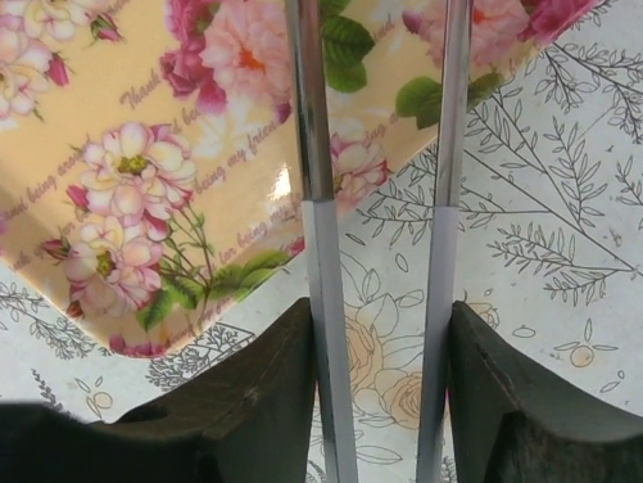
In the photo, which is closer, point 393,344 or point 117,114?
point 117,114

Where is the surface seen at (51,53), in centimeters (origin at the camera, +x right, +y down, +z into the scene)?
(-8.3, -5.8, 18.2)

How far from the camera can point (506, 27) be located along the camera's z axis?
6.50 inches

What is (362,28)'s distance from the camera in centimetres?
17.0

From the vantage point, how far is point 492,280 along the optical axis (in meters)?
0.197

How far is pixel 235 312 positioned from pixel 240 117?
72 millimetres

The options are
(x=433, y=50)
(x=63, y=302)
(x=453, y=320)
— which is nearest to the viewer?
(x=453, y=320)

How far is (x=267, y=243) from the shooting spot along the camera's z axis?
192 millimetres

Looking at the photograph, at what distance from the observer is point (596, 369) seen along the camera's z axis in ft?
0.670

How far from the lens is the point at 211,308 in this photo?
0.635ft

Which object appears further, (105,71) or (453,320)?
(105,71)

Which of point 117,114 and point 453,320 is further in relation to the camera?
point 117,114

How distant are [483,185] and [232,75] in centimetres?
9.0

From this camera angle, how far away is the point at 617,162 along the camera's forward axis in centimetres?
17.9

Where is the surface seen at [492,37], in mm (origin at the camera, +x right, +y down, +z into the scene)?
(53, -63, 167)

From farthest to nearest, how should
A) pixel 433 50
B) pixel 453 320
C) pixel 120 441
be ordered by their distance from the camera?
pixel 433 50
pixel 453 320
pixel 120 441

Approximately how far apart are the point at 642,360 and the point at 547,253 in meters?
0.061

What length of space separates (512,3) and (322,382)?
0.125m

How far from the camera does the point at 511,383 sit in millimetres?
84

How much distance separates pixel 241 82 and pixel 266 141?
2.0 centimetres

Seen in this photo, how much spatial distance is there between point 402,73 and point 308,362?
0.326ft

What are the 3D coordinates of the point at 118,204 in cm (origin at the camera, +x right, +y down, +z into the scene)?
(-6.8, -1.2, 19.7)

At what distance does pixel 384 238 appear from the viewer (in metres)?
0.195
